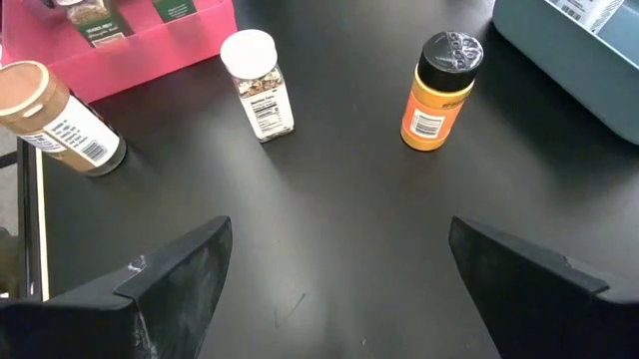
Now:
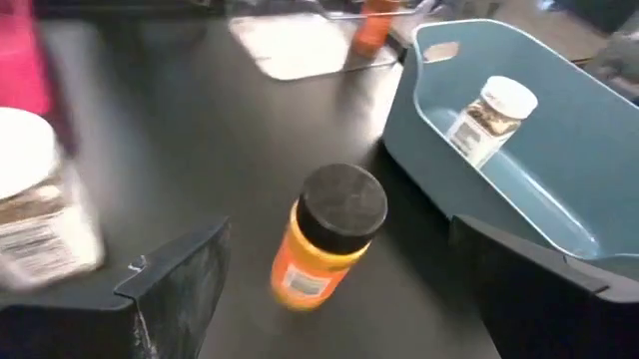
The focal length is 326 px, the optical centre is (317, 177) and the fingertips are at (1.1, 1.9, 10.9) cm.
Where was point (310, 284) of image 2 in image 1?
[429, 124]
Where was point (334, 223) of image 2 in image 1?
[445, 66]
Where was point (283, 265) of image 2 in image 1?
[410, 113]
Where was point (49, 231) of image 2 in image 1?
[273, 100]
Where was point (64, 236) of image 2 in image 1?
[278, 105]
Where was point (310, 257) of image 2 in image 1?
[429, 98]
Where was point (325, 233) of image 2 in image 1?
[439, 77]
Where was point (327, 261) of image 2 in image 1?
[441, 99]
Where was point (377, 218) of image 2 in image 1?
[475, 61]
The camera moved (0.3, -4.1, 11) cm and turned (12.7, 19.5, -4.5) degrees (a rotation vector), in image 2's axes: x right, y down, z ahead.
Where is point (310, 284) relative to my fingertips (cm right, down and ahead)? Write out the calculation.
In image 1: (429, 124)
Lens distortion: small
Corrected for the turn = (429, 124) rotated by (-12.7, -19.5, 4.5) degrees = (314, 202)
Parallax in y = 202 - 284 = -82 px
Pixels from centre = 202 - 177 = 25 px
Depth = (focal length * move down - pixels from centre * move ahead) / parallax = (326 * (-4.1) - 25 * 11) / (-82) = (-1336.6 - 275) / (-82) = -1611.6 / (-82) = 19.7 cm
Right of the camera = (x - centre x) * depth / focal length = (310 - 317) * 19.7 / 326 = -0.4 cm
Down from the camera = (y - centre y) * depth / focal length = (284 - 177) * 19.7 / 326 = 6.5 cm
Offset = (right, down, depth) - fingertips = (-0.4, 6.5, 19.7) - (1.1, 1.9, 10.9) = (-1.5, 4.6, 8.8) cm
If I closed now, would that point be between the fingertips? no
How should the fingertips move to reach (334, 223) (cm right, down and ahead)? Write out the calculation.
In image 1: (445, 66)
Lens distortion: small
Corrected for the turn = (445, 66) rotated by (-12.7, -19.5, 4.5) degrees = (329, 152)
Parallax in y = 152 - 223 = -71 px
Pixels from centre = 152 - 177 = -25 px
Depth = (focal length * move down - pixels from centre * move ahead) / parallax = (326 * (-4.1) - (-25) * 11) / (-71) = (-1336.6 - (-275)) / (-71) = -1061.6 / (-71) = 15.0 cm
Right of the camera = (x - centre x) * depth / focal length = (334 - 317) * 15.0 / 326 = 0.8 cm
Down from the camera = (y - centre y) * depth / focal length = (223 - 177) * 15.0 / 326 = 2.1 cm
Offset = (right, down, depth) - fingertips = (0.8, 2.1, 15.0) - (1.1, 1.9, 10.9) = (-0.3, 0.2, 4.1) cm
If I closed now, would that point be between the fingertips? no
